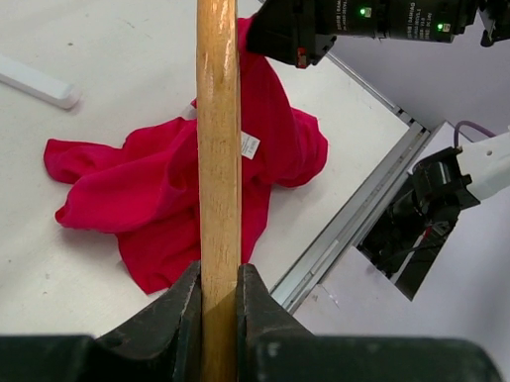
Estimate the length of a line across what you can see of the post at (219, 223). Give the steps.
True size ≈ 1.1 cm
Endpoints: (201, 223), (240, 223)
Size in the image = 240 − 201 = 39 px
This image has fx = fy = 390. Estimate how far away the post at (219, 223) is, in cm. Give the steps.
Depth = focal length × true size ÷ size in the image = 390 × 1.1 ÷ 39 = 11.0 cm
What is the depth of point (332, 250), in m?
0.577
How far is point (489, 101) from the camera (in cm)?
70.4
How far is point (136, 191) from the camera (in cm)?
45.9
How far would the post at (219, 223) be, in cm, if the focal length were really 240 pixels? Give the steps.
Depth = focal length × true size ÷ size in the image = 240 × 1.1 ÷ 39 = 6.8 cm
